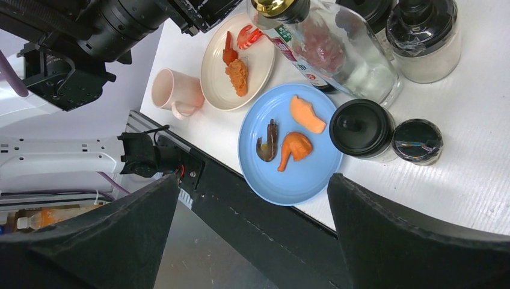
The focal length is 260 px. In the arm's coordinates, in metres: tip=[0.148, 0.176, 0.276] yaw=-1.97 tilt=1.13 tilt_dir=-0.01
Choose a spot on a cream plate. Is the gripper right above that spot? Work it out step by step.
Cream plate: at (257, 56)
Spot straight below the gripper: (376, 176)
Gap right in the image: about -0.205 m
Gap up in the image: about 0.233 m
Image right, in the arm's axes = (cos(yaw), sin(yaw)) = (cos(-1.97), sin(-1.97)) = (-0.389, -0.921)
Image up, in the arm's axes = (-sin(yaw), cos(yaw)) = (0.921, -0.389)
Move = gap right * image right + gap up * image up = -0.205 * (-0.389, -0.921) + 0.233 * (0.921, -0.389) = (0.294, 0.098) m
New position = tip + move = (0.148, 0.176) + (0.294, 0.098) = (0.442, 0.274) m
Length of the move = sqrt(0.294^2 + 0.098^2) = 0.310 m
Lined up (within 0.02 m)? 0.310 >= 0.02, so no
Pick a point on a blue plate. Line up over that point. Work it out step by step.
Blue plate: at (287, 188)
Spot straight below the gripper: (376, 176)
Gap right in the image: about -0.138 m
Gap up in the image: about -0.018 m
Image right, in the arm's axes = (cos(yaw), sin(yaw)) = (cos(-1.97), sin(-1.97)) = (-0.389, -0.921)
Image up, in the arm's axes = (-sin(yaw), cos(yaw)) = (0.921, -0.389)
Move = gap right * image right + gap up * image up = -0.138 * (-0.389, -0.921) + (-0.018) * (0.921, -0.389) = (0.037, 0.134) m
New position = tip + move = (0.148, 0.176) + (0.037, 0.134) = (0.185, 0.310) m
Length of the move = sqrt(0.037^2 + 0.134^2) = 0.139 m
Lined up to begin with (within 0.02 m)? 0.139 >= 0.02, so no
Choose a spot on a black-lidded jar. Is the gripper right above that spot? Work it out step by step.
Black-lidded jar: at (362, 124)
Spot straight below the gripper: (376, 176)
Gap right in the image: about 0.016 m (measured parallel to the ground, though from here the point appears left of the landing spot)
Gap up in the image: about 0.054 m
Image right, in the arm's axes = (cos(yaw), sin(yaw)) = (cos(-1.97), sin(-1.97)) = (-0.389, -0.921)
Image up, in the arm's axes = (-sin(yaw), cos(yaw)) = (0.921, -0.389)
Move = gap right * image right + gap up * image up = 0.016 * (-0.389, -0.921) + 0.054 * (0.921, -0.389) = (0.044, -0.036) m
New position = tip + move = (0.148, 0.176) + (0.044, -0.036) = (0.192, 0.140) m
Length of the move = sqrt(0.044^2 + (-0.036)^2) = 0.057 m
Lined up (within 0.02 m)? 0.057 >= 0.02, so no
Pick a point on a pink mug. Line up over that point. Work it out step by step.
Pink mug: at (177, 96)
Spot straight below the gripper: (376, 176)
Gap right in the image: about -0.362 m
Gap up in the image: about 0.168 m
Image right, in the arm's axes = (cos(yaw), sin(yaw)) = (cos(-1.97), sin(-1.97)) = (-0.389, -0.921)
Image up, in the arm's axes = (-sin(yaw), cos(yaw)) = (0.921, -0.389)
Move = gap right * image right + gap up * image up = -0.362 * (-0.389, -0.921) + 0.168 * (0.921, -0.389) = (0.296, 0.268) m
New position = tip + move = (0.148, 0.176) + (0.296, 0.268) = (0.444, 0.444) m
Length of the move = sqrt(0.296^2 + 0.268^2) = 0.399 m
Lined up to begin with (within 0.02 m)? 0.399 >= 0.02, so no
